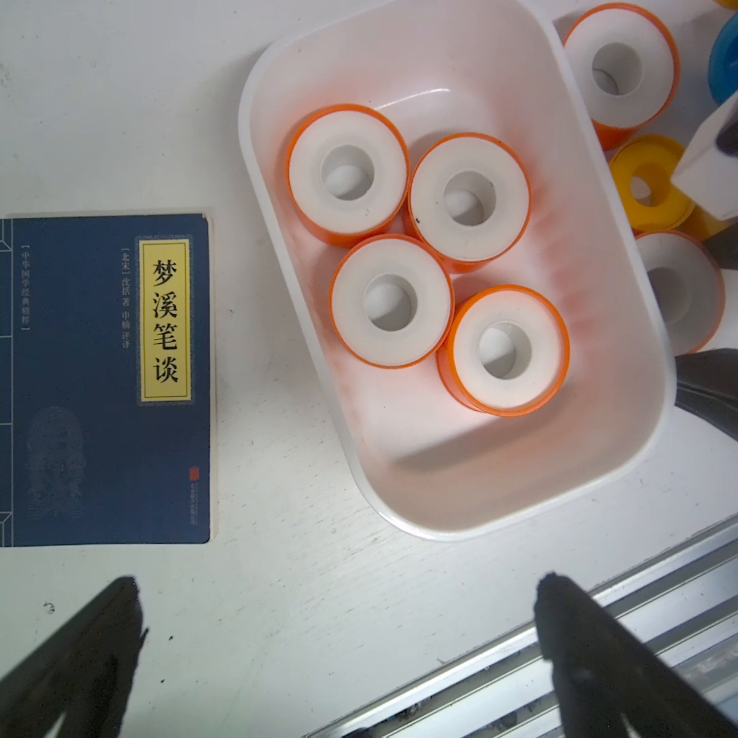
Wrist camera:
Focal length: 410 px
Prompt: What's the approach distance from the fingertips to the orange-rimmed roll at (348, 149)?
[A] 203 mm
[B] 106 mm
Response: [A]

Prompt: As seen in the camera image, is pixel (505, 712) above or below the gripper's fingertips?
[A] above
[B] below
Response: [B]

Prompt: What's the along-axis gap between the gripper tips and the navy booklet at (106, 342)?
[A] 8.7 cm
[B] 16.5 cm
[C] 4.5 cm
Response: [B]

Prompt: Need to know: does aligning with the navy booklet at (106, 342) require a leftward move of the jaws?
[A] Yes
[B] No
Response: [A]

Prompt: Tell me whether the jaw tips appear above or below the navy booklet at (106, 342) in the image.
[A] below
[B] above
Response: [A]

